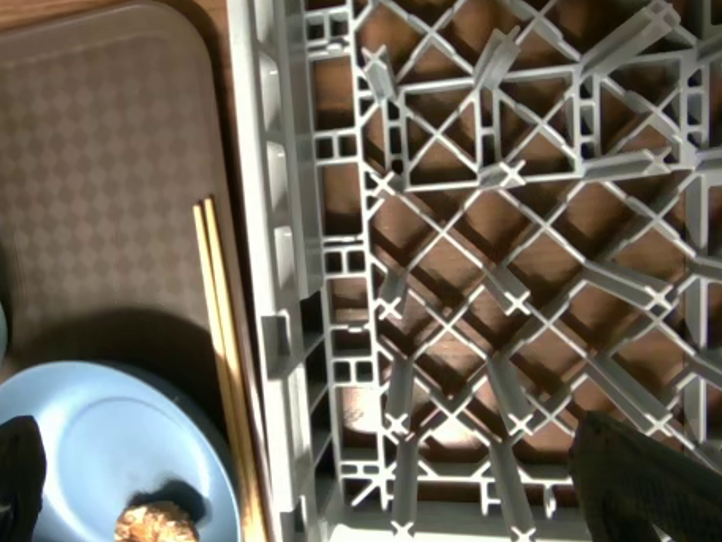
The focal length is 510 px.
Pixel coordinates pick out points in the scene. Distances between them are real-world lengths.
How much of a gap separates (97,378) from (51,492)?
0.27 metres

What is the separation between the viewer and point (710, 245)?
28.4 centimetres

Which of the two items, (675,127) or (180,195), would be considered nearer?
(675,127)

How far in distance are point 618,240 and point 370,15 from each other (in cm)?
18.4

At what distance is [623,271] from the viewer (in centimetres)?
25.2

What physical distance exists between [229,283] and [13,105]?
0.652 feet

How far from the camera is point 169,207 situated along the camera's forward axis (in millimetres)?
326

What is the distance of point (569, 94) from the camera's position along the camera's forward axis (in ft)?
0.91

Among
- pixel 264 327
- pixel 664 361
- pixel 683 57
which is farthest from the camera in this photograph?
pixel 664 361

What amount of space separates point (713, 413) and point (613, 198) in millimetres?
129

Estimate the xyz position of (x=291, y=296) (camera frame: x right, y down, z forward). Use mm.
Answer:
(-35, 12, 250)

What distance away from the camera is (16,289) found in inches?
13.72

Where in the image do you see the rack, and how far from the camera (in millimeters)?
(522, 226), 300 millimeters

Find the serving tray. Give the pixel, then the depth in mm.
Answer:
(49, 147), 331 mm

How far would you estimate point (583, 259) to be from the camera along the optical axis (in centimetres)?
29.1

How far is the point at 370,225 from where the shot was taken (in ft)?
1.01

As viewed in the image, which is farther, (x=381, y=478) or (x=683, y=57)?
(x=381, y=478)

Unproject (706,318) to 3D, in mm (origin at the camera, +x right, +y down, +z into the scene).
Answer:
(181, 25, 287)

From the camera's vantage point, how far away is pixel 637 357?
0.30 m
